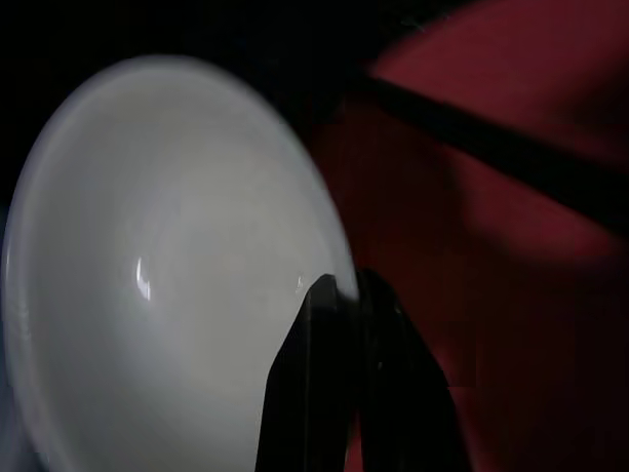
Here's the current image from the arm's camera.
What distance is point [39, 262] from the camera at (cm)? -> About 16 centimetres from the camera.
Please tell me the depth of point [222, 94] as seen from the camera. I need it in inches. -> About 4 inches from the camera.
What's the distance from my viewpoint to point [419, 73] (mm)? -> Its depth is about 196 millimetres.
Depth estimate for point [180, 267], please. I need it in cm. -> I'd estimate 16 centimetres.
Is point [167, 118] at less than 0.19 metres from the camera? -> Yes
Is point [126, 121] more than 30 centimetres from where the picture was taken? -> No
